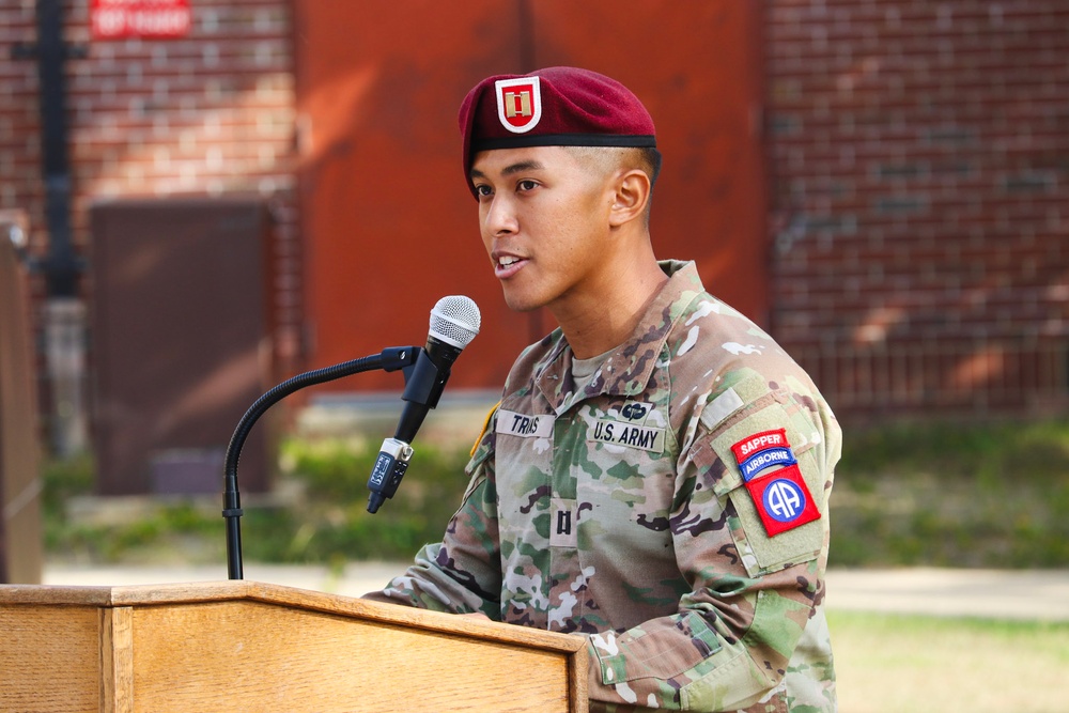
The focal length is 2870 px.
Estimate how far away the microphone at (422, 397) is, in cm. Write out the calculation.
Opposite edges: (474, 303), (367, 511)
Actual size across the view ≈ 37.0 cm
Size in pixels = √((474 - 367)² + (511 - 303)²) = 234 px
Depth = focal length · actual size / size in pixels = 2870 · 37.0 / 234 = 453.8 cm
